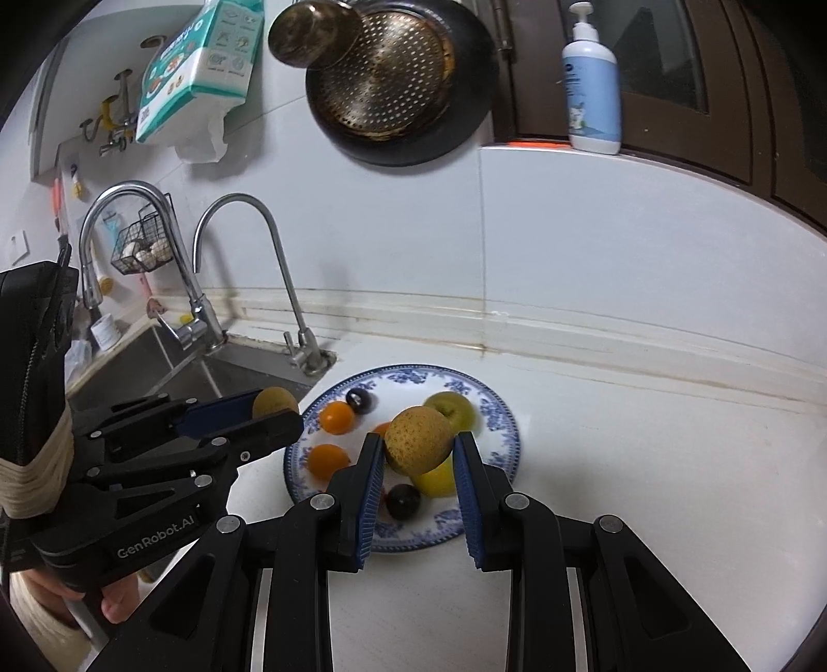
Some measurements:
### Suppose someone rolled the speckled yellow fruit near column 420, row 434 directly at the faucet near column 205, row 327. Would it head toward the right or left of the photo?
Left.

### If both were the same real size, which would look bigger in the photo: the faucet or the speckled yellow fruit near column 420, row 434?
The speckled yellow fruit.

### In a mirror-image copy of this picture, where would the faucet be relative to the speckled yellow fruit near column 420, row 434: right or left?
Right.

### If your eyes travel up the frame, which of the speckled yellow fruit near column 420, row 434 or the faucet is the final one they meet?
The faucet.

